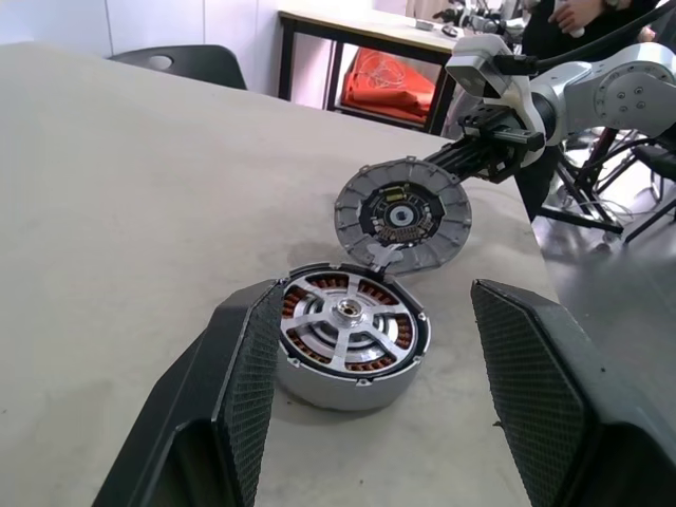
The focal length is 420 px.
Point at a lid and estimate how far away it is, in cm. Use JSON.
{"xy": [402, 210], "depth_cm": 26.1}
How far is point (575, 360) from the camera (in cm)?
6.5
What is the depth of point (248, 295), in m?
0.088
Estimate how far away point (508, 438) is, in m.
0.085
